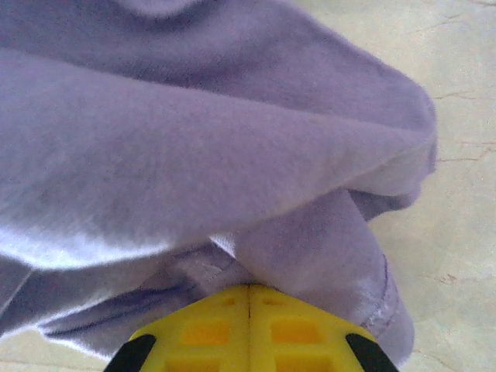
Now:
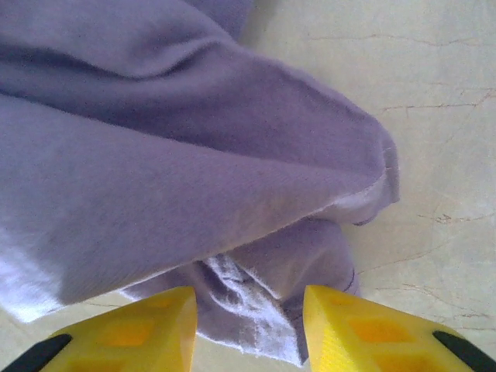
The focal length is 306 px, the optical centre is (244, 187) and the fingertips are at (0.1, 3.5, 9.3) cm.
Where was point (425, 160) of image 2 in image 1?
[425, 216]
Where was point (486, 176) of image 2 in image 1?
[492, 234]
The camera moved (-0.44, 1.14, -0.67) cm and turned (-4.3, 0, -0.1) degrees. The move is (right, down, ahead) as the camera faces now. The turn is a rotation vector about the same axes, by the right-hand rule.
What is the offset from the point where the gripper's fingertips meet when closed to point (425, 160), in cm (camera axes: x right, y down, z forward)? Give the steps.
Same point in image 1: (425, 216)
Lens distortion: small
Corrected for the turn = (425, 216) rotated by (4.3, 0, 0.1) degrees = (424, 193)
Shift in y = 193 - 160 = 33 px
Pixels from centre = 193 - 187 = 6 px
Depth = (focal length * move down - pixels from centre * move ahead) / shift = (306 * 1.14 - 6 * (-0.67)) / 33 = (348.84 - (-4.02)) / 33 = 352.86 / 33 = 10.7 cm
Right of the camera = (x - centre x) * depth / focal length = (425 - 244) * 10.7 / 306 = 6.3 cm
Down from the camera = (y - centre y) * depth / focal length = (160 - 187) * 10.7 / 306 = -0.9 cm
From the fingertips = (right, down, depth) - fingertips = (6.3, -0.9, 10.7) - (0.1, 3.5, 9.3) = (6.2, -4.4, 1.4) cm
Between the fingers? no
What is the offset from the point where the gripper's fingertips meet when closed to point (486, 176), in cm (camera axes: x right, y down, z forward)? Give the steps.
Same point in image 1: (492, 234)
Lens distortion: small
Corrected for the turn = (492, 234) rotated by (4.3, 0, 0.1) degrees = (490, 211)
Shift in y = 211 - 176 = 35 px
Pixels from centre = 211 - 187 = 24 px
Depth = (focal length * move down - pixels from centre * move ahead) / shift = (306 * 1.14 - 24 * (-0.67)) / 35 = (348.84 - (-16.08)) / 35 = 364.92 / 35 = 10.4 cm
Right of the camera = (x - centre x) * depth / focal length = (486 - 244) * 10.4 / 306 = 8.2 cm
Down from the camera = (y - centre y) * depth / focal length = (176 - 187) * 10.4 / 306 = -0.4 cm
From the fingertips = (right, down, depth) - fingertips = (8.2, -0.4, 10.4) - (0.1, 3.5, 9.3) = (8.1, -3.9, 1.1) cm
Between the fingers? no
